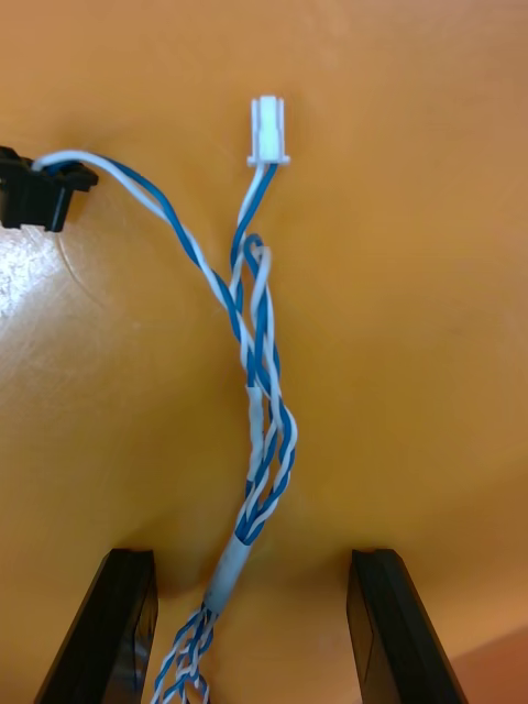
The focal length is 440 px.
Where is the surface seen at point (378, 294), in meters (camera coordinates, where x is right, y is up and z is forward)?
(0.022, 0.010, 0.076)

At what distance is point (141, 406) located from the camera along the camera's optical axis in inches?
3.31

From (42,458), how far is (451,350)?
0.084m

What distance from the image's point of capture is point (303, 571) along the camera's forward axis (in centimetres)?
10.3

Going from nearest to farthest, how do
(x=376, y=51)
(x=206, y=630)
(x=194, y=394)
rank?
(x=376, y=51)
(x=194, y=394)
(x=206, y=630)

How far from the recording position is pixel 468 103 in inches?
2.51

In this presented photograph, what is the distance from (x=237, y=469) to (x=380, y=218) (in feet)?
0.183

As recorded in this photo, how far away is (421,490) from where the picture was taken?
9.4 centimetres

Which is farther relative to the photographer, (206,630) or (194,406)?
(206,630)

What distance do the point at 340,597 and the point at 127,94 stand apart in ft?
0.381

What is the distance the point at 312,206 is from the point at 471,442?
0.190 feet

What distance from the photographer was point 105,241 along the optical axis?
0.071 metres

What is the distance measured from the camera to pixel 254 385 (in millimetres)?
80

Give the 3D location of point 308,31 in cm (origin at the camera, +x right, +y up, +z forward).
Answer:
(0.8, 4.5, 6.0)

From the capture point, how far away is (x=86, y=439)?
0.287ft

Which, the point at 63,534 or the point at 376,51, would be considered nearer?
the point at 376,51

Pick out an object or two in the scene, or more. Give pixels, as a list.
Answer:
- blue-white cable [259, 362]

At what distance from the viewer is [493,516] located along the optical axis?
0.318ft
